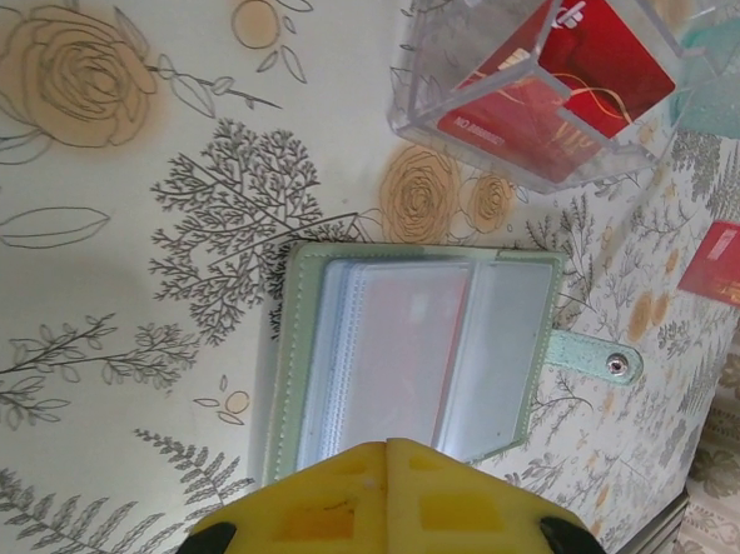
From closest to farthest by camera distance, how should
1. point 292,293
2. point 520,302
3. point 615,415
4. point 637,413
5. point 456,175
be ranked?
point 292,293
point 456,175
point 520,302
point 615,415
point 637,413

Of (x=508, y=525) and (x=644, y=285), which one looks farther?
(x=644, y=285)

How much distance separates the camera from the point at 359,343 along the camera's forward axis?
0.152m

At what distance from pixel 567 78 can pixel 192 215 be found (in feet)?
0.400

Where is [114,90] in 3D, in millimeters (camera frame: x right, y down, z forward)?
(-54, -40, 105)

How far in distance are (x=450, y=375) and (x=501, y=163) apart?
8.5cm

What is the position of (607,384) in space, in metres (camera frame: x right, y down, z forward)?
(0.171, 0.077, 0.344)

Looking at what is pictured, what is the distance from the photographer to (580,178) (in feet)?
0.697

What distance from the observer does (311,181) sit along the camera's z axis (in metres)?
0.142

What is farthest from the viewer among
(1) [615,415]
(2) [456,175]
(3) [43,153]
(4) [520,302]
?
(1) [615,415]

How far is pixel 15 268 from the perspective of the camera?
0.101 metres

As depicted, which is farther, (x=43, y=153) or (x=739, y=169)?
(x=739, y=169)

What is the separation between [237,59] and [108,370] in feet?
0.268

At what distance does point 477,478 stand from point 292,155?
97 millimetres

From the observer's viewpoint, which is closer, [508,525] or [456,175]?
[508,525]

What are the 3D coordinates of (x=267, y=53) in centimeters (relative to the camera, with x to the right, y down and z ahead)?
(-2.6, -5.7, 12.5)

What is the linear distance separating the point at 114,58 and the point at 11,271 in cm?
4.9

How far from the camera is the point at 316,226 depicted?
0.483 feet

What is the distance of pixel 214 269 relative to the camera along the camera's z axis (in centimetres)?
12.9

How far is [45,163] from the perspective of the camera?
100mm

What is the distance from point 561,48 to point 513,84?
2.6cm

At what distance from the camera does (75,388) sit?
4.47 inches

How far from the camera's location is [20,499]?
0.366 ft
